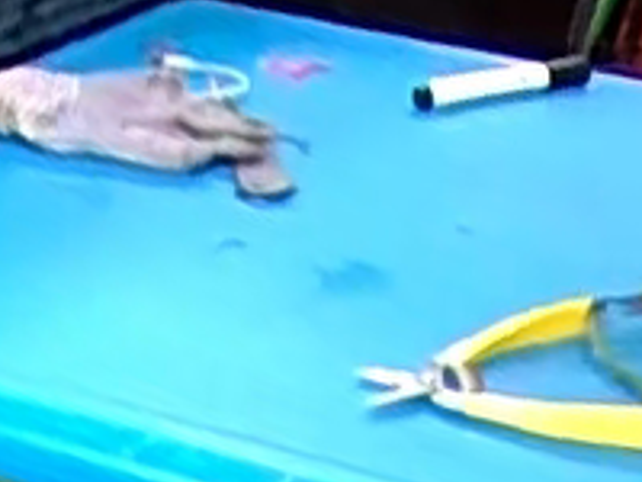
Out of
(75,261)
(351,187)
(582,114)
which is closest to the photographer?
(75,261)

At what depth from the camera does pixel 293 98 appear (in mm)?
1190

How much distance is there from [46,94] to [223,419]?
387mm

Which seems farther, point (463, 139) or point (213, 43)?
point (213, 43)

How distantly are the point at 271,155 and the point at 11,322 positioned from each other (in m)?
0.291

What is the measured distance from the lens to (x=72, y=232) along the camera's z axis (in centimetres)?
94.0

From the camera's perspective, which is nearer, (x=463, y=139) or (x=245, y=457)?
(x=245, y=457)

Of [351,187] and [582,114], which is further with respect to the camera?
[582,114]

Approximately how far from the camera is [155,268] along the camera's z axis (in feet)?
2.914

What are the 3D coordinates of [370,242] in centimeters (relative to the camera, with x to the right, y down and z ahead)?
(2.6, 0.1, 94.9)

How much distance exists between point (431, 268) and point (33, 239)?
20.5 centimetres

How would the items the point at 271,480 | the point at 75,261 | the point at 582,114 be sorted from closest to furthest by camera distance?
the point at 271,480, the point at 75,261, the point at 582,114

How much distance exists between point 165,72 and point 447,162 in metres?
0.222

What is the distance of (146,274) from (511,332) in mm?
182

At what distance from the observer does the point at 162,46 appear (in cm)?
124.6

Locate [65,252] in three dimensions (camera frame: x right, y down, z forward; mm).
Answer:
(-125, 6, 902)

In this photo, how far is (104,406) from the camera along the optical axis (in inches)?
30.31

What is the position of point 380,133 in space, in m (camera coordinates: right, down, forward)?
(0.037, -0.067, 1.119)

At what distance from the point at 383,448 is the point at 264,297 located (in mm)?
157

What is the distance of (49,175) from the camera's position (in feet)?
3.416

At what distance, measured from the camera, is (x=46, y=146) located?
1.068 meters

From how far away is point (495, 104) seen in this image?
1183mm

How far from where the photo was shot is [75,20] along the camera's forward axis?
127.8 cm
